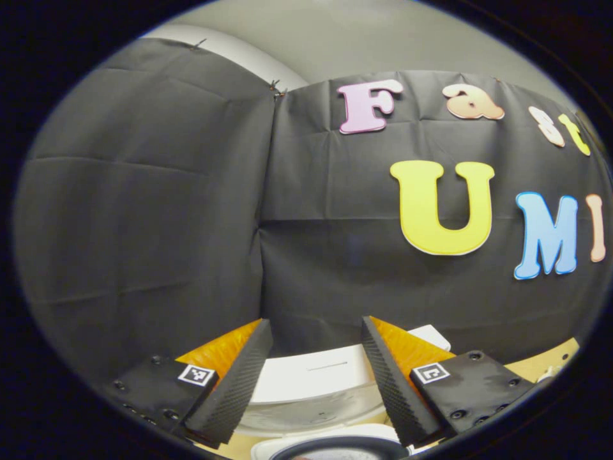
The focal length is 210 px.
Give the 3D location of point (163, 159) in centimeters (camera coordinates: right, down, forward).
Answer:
(-46.2, -25.8, 50.3)

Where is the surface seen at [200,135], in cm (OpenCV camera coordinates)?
(-39.7, -40.0, 61.1)

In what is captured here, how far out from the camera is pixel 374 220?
2.044 ft

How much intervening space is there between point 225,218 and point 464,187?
83.7cm

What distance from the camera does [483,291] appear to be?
0.419 m

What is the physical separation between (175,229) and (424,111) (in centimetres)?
100.2

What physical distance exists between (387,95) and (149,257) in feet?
3.638

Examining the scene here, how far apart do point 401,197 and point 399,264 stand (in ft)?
0.769

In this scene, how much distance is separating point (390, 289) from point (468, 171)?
0.496 metres

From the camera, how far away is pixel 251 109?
0.815 metres

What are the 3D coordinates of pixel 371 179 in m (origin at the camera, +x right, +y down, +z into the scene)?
(0.222, -0.198, 0.651)

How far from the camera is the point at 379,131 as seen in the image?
65.3 cm

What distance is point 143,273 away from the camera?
0.450 metres

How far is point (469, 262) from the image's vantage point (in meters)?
0.457

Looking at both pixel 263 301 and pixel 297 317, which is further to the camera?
pixel 263 301

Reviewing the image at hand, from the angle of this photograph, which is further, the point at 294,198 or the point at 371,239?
the point at 294,198

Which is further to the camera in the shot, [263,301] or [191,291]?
[263,301]

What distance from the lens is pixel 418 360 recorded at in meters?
0.073

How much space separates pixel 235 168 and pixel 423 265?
79.4 centimetres

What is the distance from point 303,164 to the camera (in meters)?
0.830

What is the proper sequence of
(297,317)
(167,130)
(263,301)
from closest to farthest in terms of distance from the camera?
(167,130) → (297,317) → (263,301)

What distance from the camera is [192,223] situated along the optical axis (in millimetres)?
611

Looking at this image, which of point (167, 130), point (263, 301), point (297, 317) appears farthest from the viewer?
point (263, 301)
